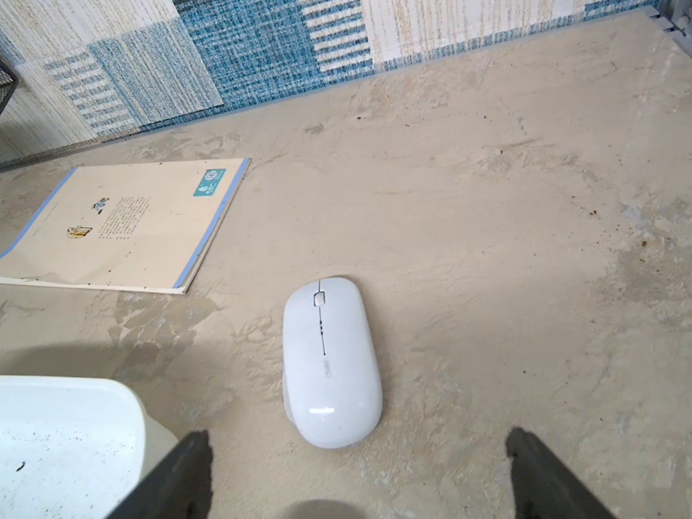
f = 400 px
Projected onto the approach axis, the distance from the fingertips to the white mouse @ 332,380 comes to 4.6in.
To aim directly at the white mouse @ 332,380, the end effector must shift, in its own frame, down.
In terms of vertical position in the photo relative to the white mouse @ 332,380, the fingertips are further down.
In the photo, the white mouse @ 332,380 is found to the left of the gripper.
